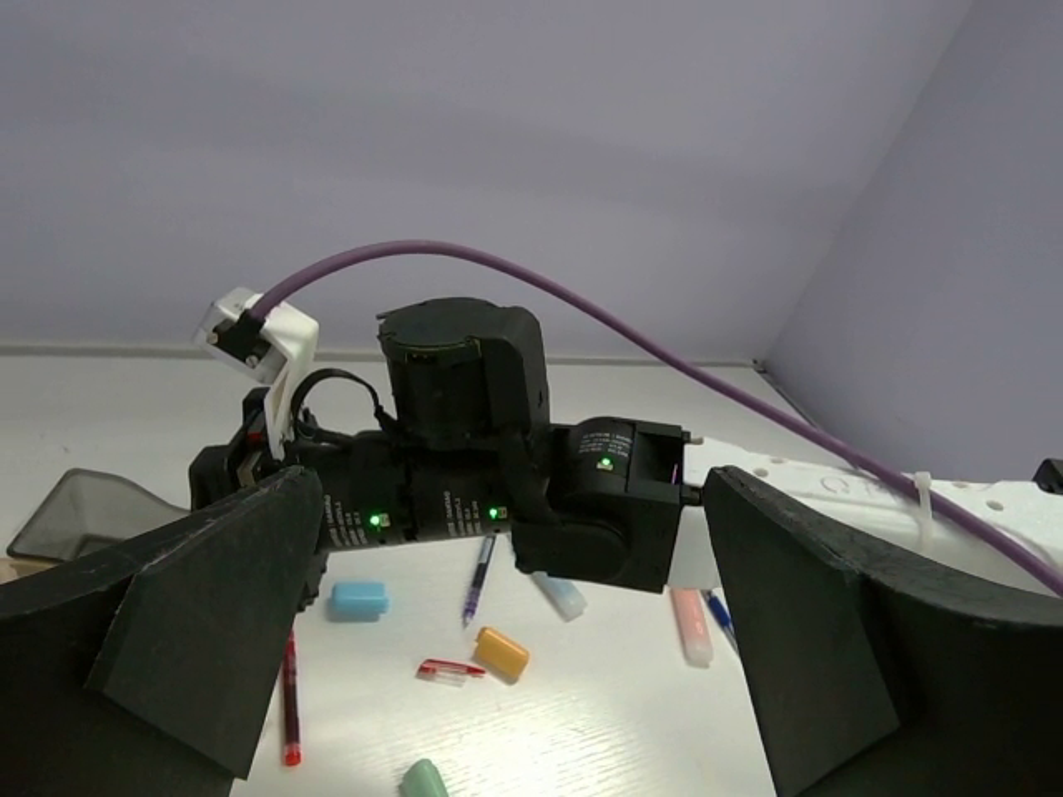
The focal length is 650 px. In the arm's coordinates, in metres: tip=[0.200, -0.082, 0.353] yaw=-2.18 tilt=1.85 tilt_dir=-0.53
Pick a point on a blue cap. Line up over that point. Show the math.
Blue cap: pixel (359, 601)
Where the gripper would land: below the picture
Offset right in the picture ≈ -0.039 m
Offset up in the picture ≈ 0.212 m
Picture right, in the arm's axes = (cos(yaw), sin(yaw)) = (cos(-2.18), sin(-2.18)) = (-0.572, -0.820)
Picture up, in the arm's axes = (-sin(yaw), cos(yaw)) = (0.820, -0.572)
Move = offset right × picture right + offset up × picture up = -0.039 × (-0.572, -0.820) + 0.212 × (0.820, -0.572) = (0.196, -0.089) m
Target = tip + move = (0.200, -0.082) + (0.196, -0.089) = (0.396, -0.171) m
Length of the move = √(0.196² + (-0.089)²) = 0.215 m
Lined up already (within 0.02 m)? 0.215 ≥ 0.02, so no
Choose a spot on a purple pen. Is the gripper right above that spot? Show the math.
Purple pen: pixel (477, 588)
Where the gripper would land: below the picture
Offset right in the picture ≈ 0.051 m
Offset up in the picture ≈ 0.252 m
Picture right, in the arm's axes = (cos(yaw), sin(yaw)) = (cos(-2.18), sin(-2.18)) = (-0.572, -0.820)
Picture up, in the arm's axes = (-sin(yaw), cos(yaw)) = (0.820, -0.572)
Move = offset right × picture right + offset up × picture up = 0.051 × (-0.572, -0.820) + 0.252 × (0.820, -0.572) = (0.177, -0.186) m
Target = tip + move = (0.200, -0.082) + (0.177, -0.186) = (0.377, -0.268) m
Length of the move = √(0.177² + (-0.186)²) = 0.257 m
Lined up (within 0.02 m)? 0.257 ≥ 0.02, so no
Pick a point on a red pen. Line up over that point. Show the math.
Red pen: pixel (293, 751)
Where the gripper would land: below the picture
Offset right in the picture ≈ -0.056 m
Offset up in the picture ≈ 0.099 m
Picture right, in the arm's axes = (cos(yaw), sin(yaw)) = (cos(-2.18), sin(-2.18)) = (-0.572, -0.820)
Picture up, in the arm's axes = (-sin(yaw), cos(yaw)) = (0.820, -0.572)
Move = offset right × picture right + offset up × picture up = -0.056 × (-0.572, -0.820) + 0.099 × (0.820, -0.572) = (0.113, -0.011) m
Target = tip + move = (0.200, -0.082) + (0.113, -0.011) = (0.313, -0.093) m
Length of the move = √(0.113² + (-0.011)²) = 0.114 m
Lined up already (within 0.02 m)? 0.114 ≥ 0.02, so no
